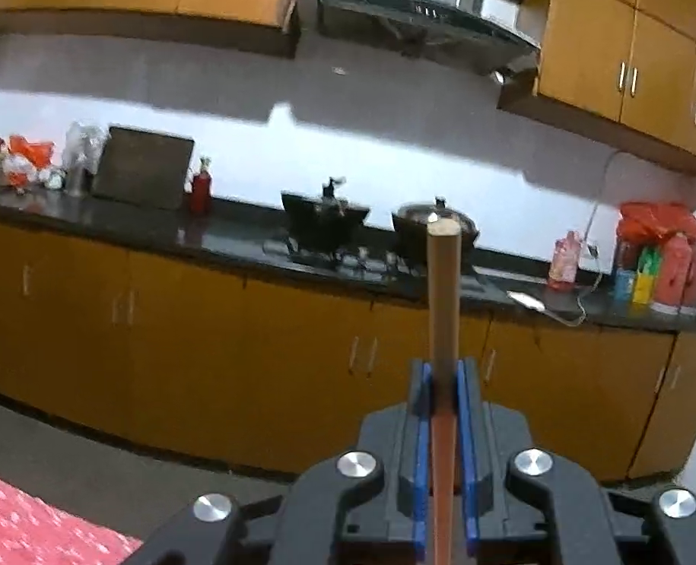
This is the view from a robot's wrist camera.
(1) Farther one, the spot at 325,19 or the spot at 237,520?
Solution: The spot at 325,19
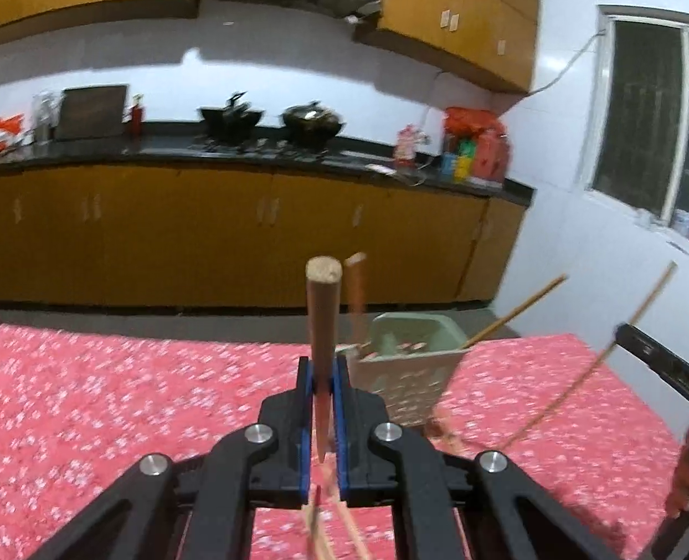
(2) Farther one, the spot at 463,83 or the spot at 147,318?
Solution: The spot at 463,83
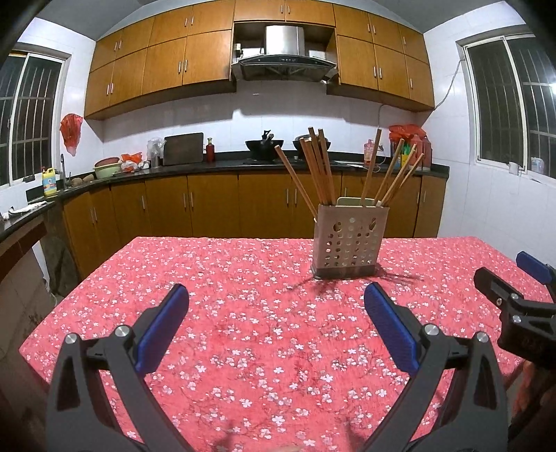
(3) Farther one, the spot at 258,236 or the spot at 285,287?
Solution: The spot at 258,236
